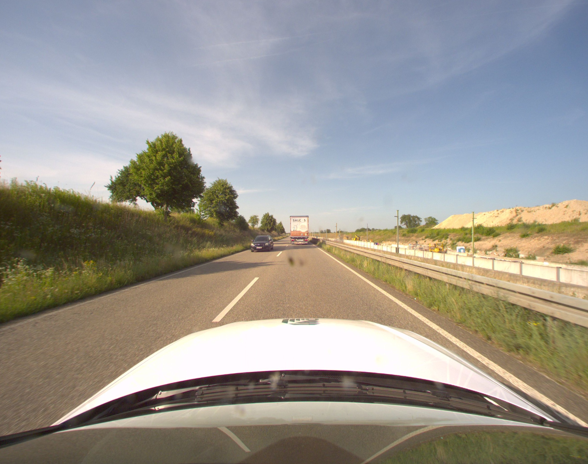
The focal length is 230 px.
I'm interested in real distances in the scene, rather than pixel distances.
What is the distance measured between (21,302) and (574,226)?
6735 centimetres

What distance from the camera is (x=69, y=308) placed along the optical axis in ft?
16.8

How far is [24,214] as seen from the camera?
9.92 meters

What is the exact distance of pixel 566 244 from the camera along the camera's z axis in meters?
37.0

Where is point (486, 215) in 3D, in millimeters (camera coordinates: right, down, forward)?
(67510, -5538, 78165)

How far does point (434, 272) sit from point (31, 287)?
31.0 ft

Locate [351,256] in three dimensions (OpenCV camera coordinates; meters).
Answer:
(3.05, 1.29, 11.89)

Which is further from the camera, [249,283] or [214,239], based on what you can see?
[214,239]

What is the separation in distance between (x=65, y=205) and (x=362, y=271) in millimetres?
15761

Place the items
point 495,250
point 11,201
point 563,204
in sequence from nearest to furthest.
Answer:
point 11,201
point 495,250
point 563,204

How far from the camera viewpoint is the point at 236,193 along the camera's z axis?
119 feet

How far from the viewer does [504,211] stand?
7321 cm

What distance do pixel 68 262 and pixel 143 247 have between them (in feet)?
16.1

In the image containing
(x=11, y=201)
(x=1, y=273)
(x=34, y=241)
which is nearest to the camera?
(x=1, y=273)

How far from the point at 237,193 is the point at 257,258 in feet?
76.4

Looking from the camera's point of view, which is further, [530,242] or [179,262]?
[530,242]

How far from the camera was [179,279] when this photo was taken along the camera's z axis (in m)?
8.36

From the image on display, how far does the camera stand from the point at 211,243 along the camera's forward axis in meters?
23.2

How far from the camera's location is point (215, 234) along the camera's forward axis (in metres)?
27.7

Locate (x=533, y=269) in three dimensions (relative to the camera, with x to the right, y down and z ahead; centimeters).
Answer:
(1809, 283, 1679)

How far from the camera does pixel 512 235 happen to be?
4987cm

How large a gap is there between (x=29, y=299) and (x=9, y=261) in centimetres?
429

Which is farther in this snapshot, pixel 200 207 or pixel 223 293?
pixel 200 207
